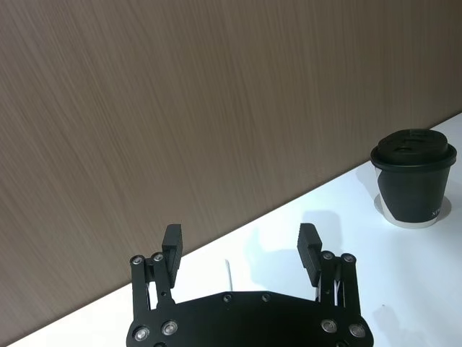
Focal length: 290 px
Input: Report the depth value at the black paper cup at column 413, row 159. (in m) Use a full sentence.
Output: In this image, the depth of the black paper cup at column 413, row 159 is roughly 0.316 m.
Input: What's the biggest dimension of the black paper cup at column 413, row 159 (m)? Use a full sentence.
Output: The real-world length of the black paper cup at column 413, row 159 comes to approximately 0.123 m.
